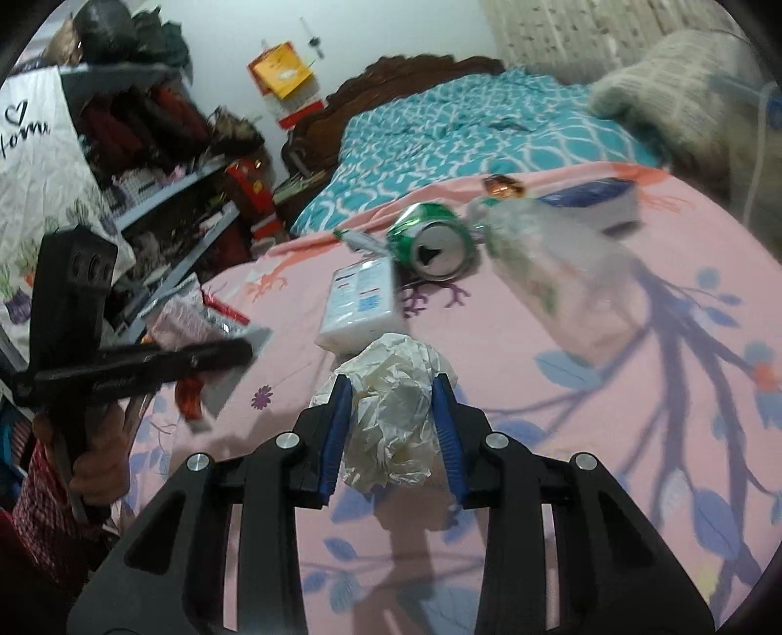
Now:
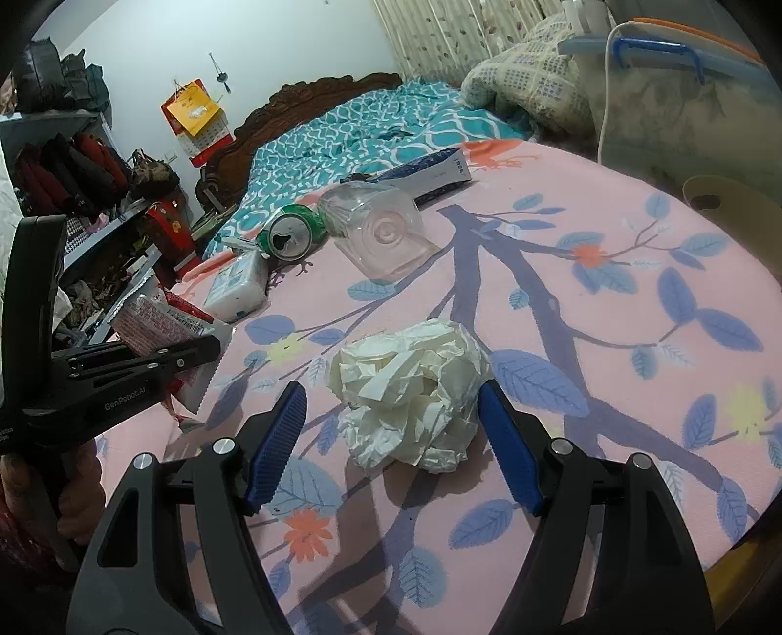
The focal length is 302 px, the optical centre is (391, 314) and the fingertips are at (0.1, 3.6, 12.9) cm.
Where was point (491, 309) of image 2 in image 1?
[699, 437]
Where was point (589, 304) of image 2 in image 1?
[761, 442]
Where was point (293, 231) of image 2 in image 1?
[444, 244]
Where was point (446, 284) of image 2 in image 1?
[655, 389]
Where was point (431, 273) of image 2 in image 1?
[639, 367]
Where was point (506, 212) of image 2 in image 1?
[692, 288]
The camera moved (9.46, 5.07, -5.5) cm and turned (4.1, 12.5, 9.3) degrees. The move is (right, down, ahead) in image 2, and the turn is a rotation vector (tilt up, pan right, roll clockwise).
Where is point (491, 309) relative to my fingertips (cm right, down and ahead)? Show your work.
Same point in image 1: (699, 437)
Lens distortion: too large to triangulate
Depth ≈ 17.3 cm
Right of the camera ≈ 6.0 cm
Down from the camera ≈ -0.3 cm
From the fingertips = (right, down, depth) - fingertips = (6.0, -0.3, 17.3) - (0.1, 3.6, 12.9) = (5.9, -3.9, 4.4) cm
Between the fingers? no
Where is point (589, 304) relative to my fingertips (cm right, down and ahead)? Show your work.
Same point in image 1: (761, 442)
Lens distortion: too large to triangulate
Depth ≈ 14.6 cm
Right of the camera ≈ 11.3 cm
Down from the camera ≈ -0.6 cm
From the fingertips = (right, down, depth) - fingertips = (11.3, -0.6, 14.6) - (0.1, 3.6, 12.9) = (11.2, -4.2, 1.7) cm
Between the fingers? no
